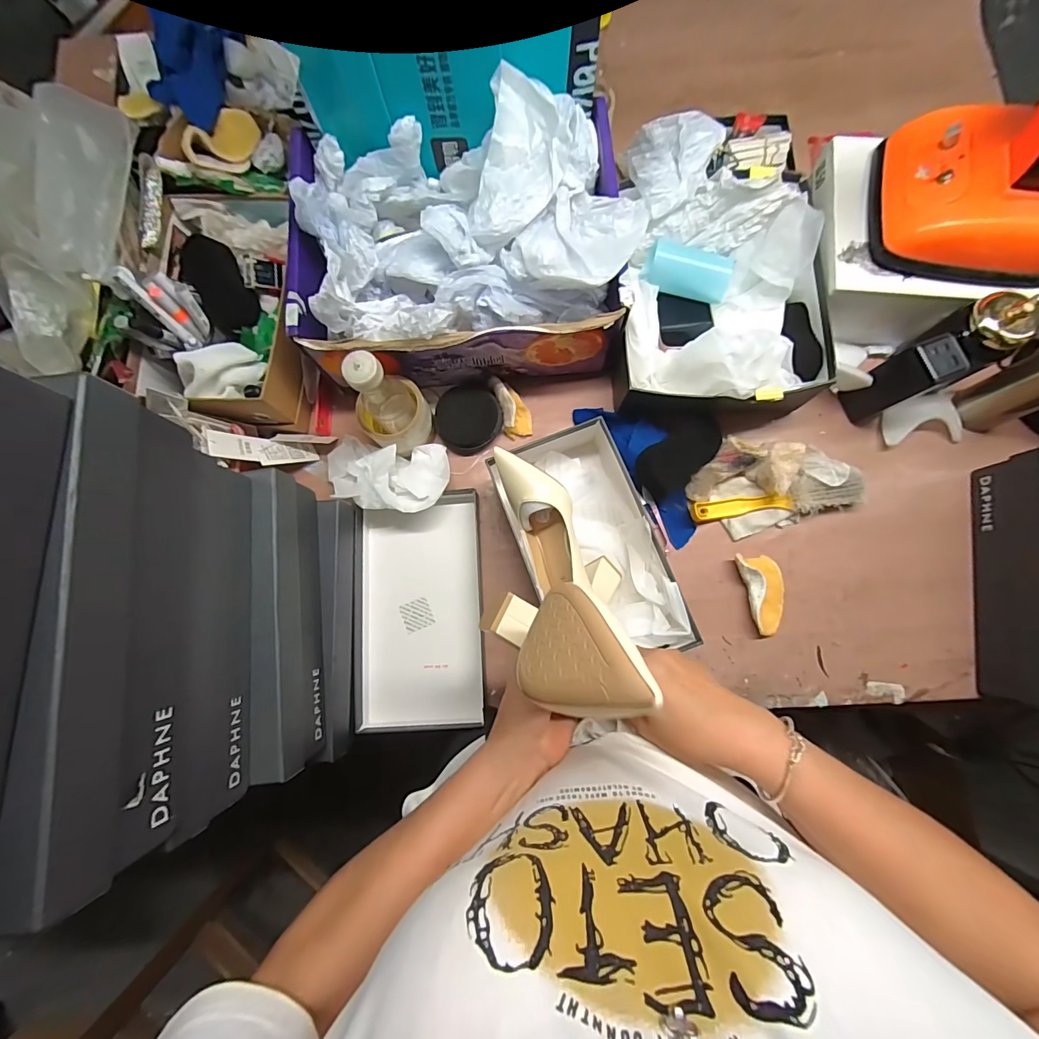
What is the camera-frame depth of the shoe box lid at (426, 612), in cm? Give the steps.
Edges: (448, 492), (455, 729)
True size across the line of sight: about 31.6 cm
Apparent size = sqrt((455 - 448)^2 + (729 - 492)^2) = 237 px
Focal length: about 440 px
Depth = focal length * true size / apparent size = 440 * 31.6 / 237 = 58.7 cm
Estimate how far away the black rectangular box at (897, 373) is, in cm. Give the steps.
Edges: (842, 408), (964, 350)
True size across the line of sight: about 17.1 cm
Apparent size = sqrt((964 - 842)^2 + (408 - 350)^2) = 135 px
Depth = focal length * true size / apparent size = 440 * 17.1 / 135 = 55.7 cm
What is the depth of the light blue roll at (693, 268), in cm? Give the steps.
Edges: (645, 261), (729, 283)
True size across the line of sight: about 11.7 cm
Apparent size = sqrt((729 - 645)^2 + (283 - 261)^2) = 87 px
Depth = focal length * true size / apparent size = 440 * 11.7 / 87 = 59.2 cm
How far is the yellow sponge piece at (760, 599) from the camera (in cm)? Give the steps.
Edges: (740, 554), (766, 637)
True size across the line of sight: about 11.4 cm
Apparent size = sqrt((766 - 740)^2 + (637 - 554)^2) = 87 px
Depth = focal length * true size / apparent size = 440 * 11.4 / 87 = 57.7 cm
